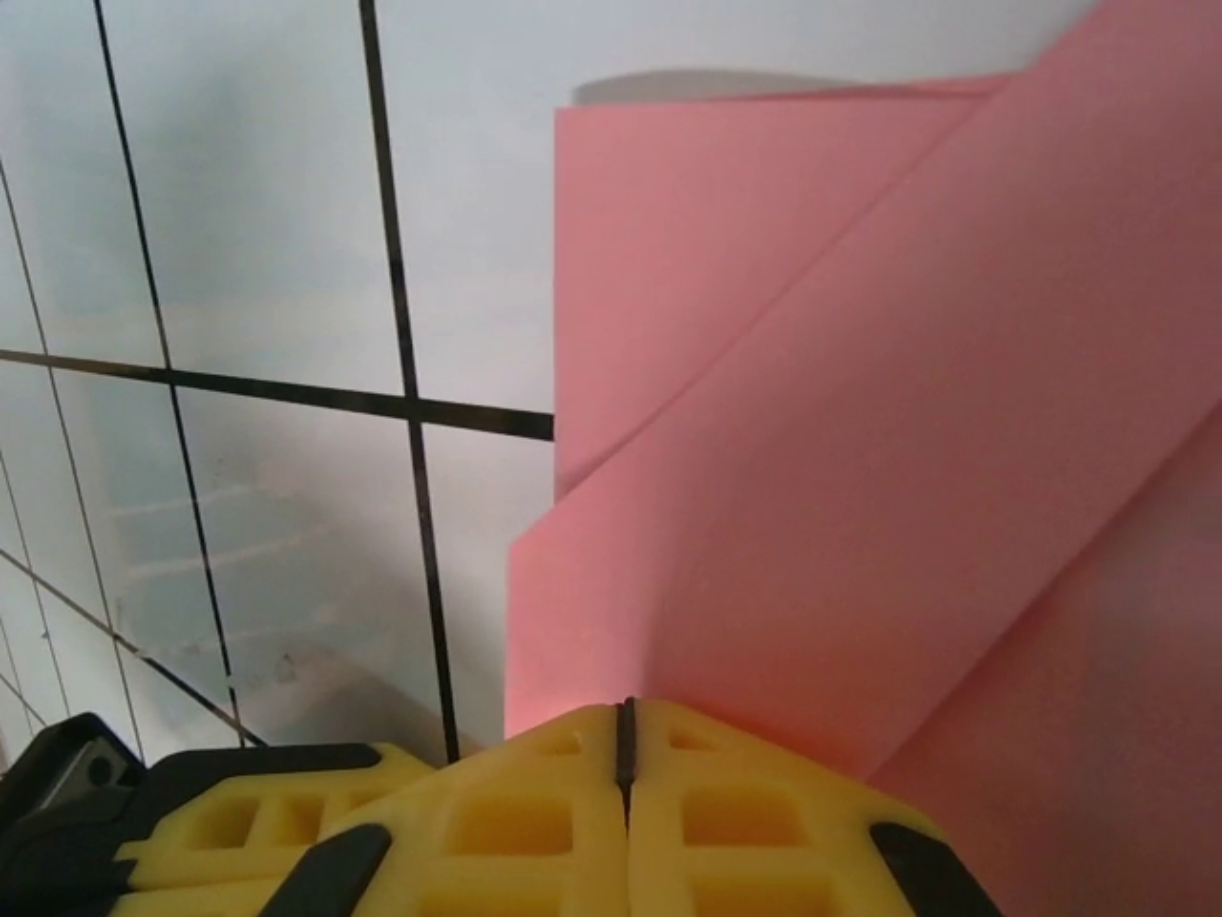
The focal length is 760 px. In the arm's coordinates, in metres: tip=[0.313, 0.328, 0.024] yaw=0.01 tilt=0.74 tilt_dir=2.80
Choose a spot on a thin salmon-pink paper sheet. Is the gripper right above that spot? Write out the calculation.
Thin salmon-pink paper sheet: pixel (837, 507)
Going straight down, the gripper lands at: (682, 705)
Gap right in the picture ~ 0.021 m
Gap up in the picture ~ 0.033 m
Picture right, in the arm's axes = (cos(yaw), sin(yaw)) = (cos(0.01), sin(0.01)) = (1.000, 0.010)
Picture up, in the arm's axes = (-sin(yaw), cos(yaw)) = (-0.010, 1.000)
Move = gap right * picture right + gap up * picture up = 0.021 * (1.000, 0.010) + 0.033 * (-0.010, 1.000) = (0.021, 0.033) m
Target = tip + move = (0.313, 0.328) + (0.021, 0.033) = (0.334, 0.361) m
Length of the move = sqrt(0.021**2 + 0.033**2) = 0.039 m
Lined up (within 0.02 m)? 0.039 >= 0.02, so no
